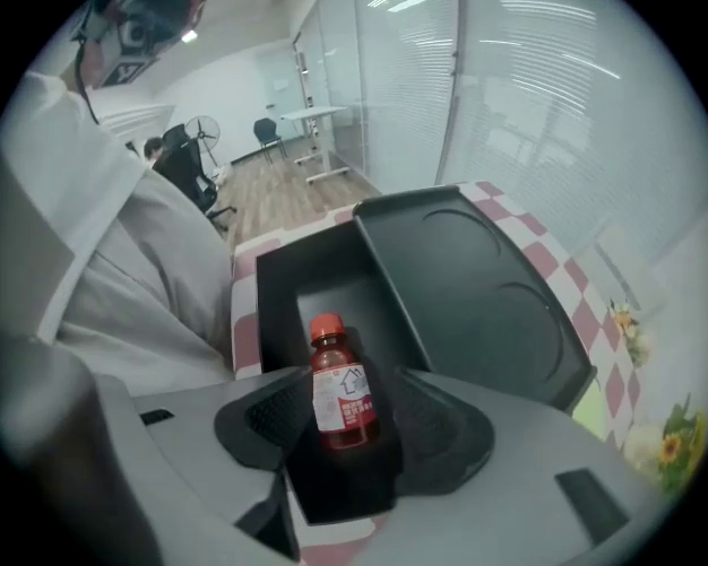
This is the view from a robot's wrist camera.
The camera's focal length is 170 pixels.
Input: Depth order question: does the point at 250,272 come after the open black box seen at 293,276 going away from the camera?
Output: Yes.
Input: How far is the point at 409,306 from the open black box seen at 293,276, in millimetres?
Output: ~146 millimetres.
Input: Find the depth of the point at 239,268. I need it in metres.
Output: ~0.250 metres.
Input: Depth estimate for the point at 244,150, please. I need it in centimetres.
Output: ~269.3 centimetres.
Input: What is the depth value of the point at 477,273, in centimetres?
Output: ~14.3 centimetres.
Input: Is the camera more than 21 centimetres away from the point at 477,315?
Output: No.
